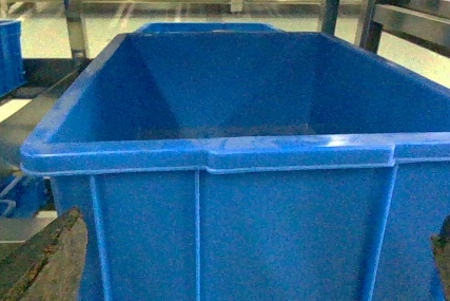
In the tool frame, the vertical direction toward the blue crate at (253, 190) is down.
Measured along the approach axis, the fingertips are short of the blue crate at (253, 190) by 0.14 m.
